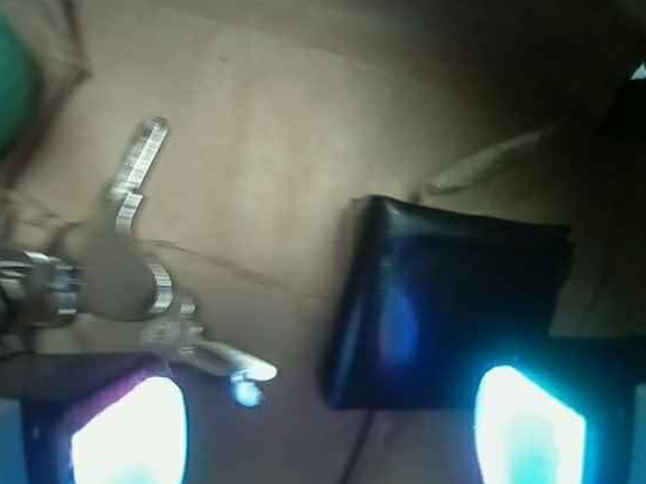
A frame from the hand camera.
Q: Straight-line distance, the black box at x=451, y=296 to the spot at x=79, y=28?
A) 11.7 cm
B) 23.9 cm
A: A) 11.7 cm
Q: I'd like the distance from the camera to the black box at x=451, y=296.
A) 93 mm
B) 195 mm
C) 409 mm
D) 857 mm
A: A) 93 mm
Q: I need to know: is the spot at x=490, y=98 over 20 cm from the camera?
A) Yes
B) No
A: B) No
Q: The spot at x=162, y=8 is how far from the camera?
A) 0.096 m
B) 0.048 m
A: A) 0.096 m
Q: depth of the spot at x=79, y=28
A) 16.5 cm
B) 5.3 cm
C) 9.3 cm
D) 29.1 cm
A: C) 9.3 cm
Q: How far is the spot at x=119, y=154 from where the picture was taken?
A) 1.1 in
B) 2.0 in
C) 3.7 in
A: C) 3.7 in
